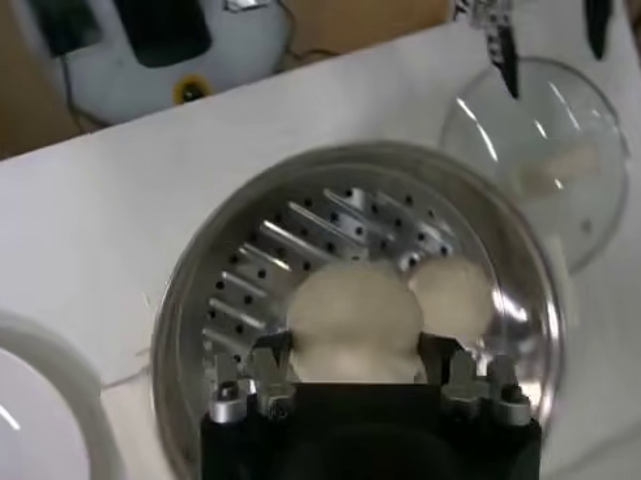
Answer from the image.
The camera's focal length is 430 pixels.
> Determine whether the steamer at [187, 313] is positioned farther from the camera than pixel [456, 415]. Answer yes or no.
Yes.
